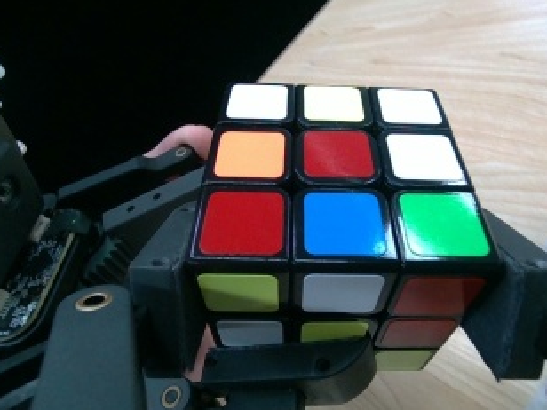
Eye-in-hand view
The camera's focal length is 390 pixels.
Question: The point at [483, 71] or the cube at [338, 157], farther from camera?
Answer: It would be the point at [483, 71].

